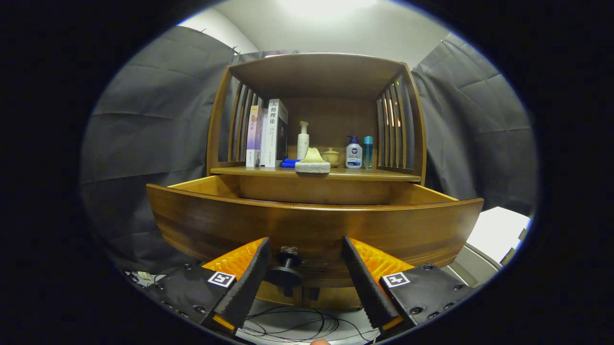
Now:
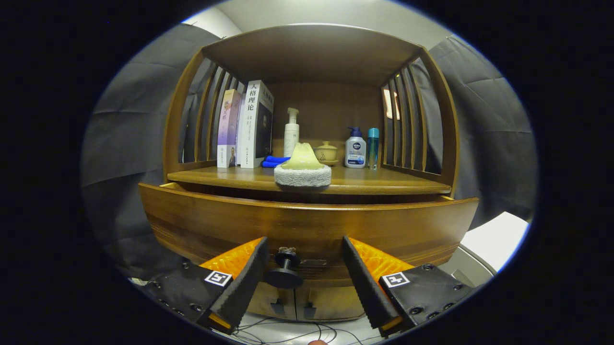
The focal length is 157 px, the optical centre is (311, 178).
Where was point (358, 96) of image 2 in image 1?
[356, 109]
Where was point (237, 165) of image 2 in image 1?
[261, 165]
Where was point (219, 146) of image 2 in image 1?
[248, 150]
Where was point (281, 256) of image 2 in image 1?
moved
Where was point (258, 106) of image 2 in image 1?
[278, 120]
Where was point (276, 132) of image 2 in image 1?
[290, 140]
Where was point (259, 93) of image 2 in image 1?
[278, 109]
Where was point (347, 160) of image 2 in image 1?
[347, 162]
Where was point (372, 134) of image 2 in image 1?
[367, 141]
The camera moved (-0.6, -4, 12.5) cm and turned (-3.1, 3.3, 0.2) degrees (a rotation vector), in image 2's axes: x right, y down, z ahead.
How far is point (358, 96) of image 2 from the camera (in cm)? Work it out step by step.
In image 1: (356, 109)
Lens distortion: too large to triangulate
Depth ≈ 49.6 cm
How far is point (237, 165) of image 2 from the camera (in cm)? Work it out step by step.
In image 1: (261, 165)
Lens distortion: too large to triangulate
Depth ≈ 39.8 cm
